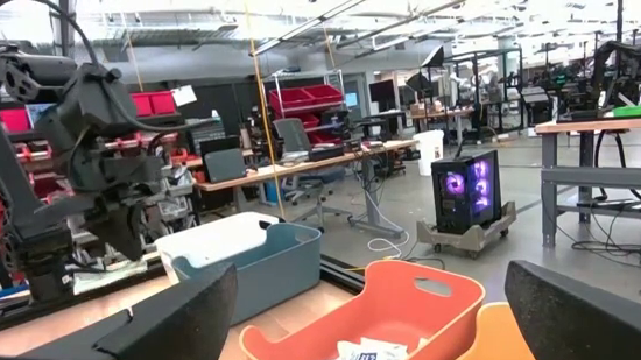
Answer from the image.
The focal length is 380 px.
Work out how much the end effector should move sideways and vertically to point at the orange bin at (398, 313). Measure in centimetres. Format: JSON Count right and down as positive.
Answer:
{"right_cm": 6.4, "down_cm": 21.1}
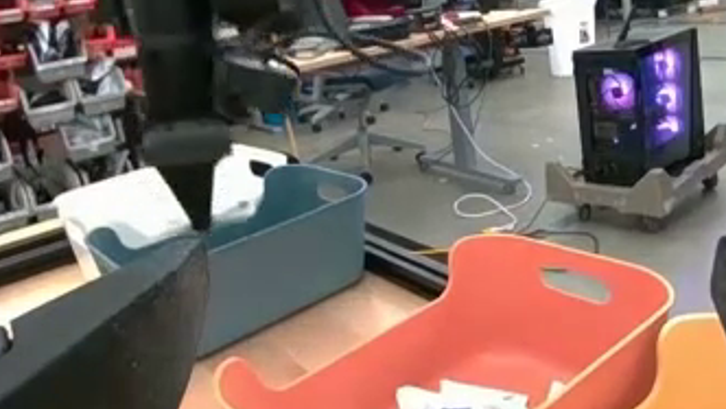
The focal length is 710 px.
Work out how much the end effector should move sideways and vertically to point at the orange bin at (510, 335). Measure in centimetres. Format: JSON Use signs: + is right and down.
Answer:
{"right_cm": 6.4, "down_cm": 21.1}
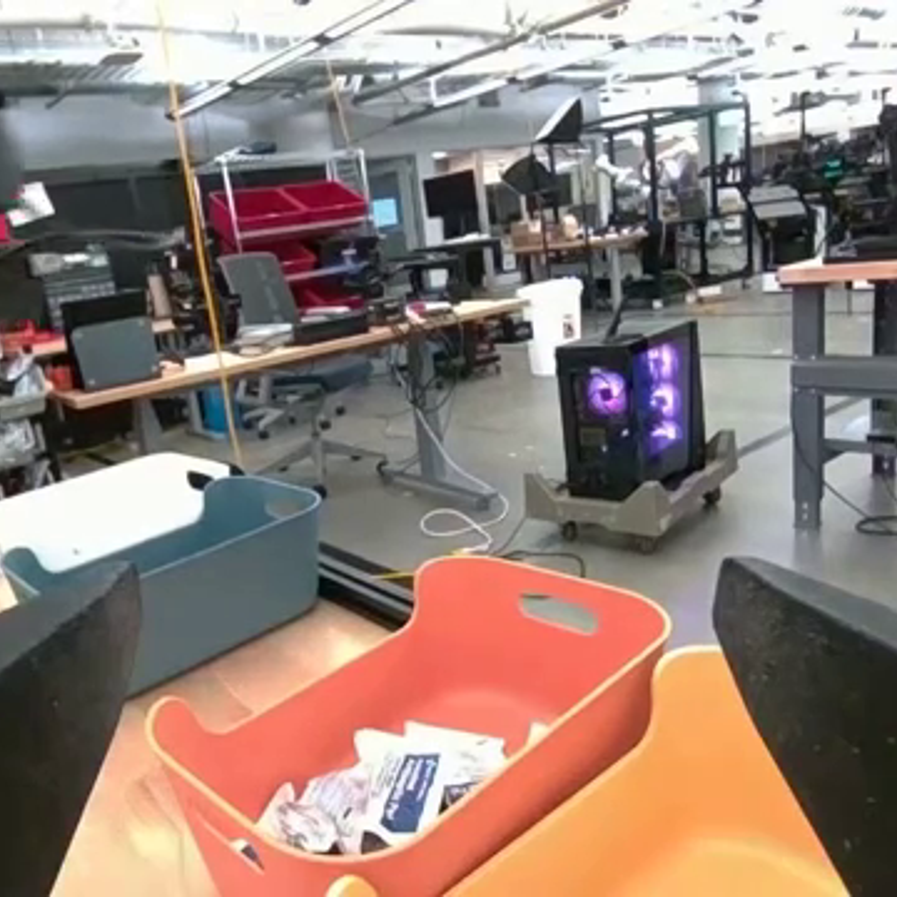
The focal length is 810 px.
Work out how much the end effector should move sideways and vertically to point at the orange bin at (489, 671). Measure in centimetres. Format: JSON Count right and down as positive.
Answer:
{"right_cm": 6.7, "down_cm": 21.1}
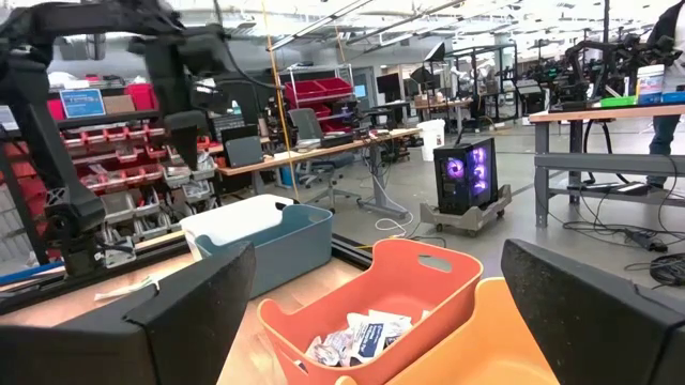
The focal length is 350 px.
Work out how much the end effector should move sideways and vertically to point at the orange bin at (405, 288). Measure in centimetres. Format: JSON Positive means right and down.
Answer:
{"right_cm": 6.7, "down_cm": 21.1}
